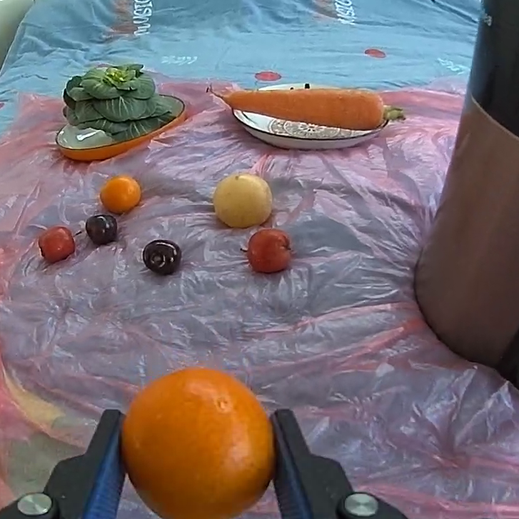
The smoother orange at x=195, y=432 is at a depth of 9.6 cm.
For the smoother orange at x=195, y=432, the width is 3.7 cm.
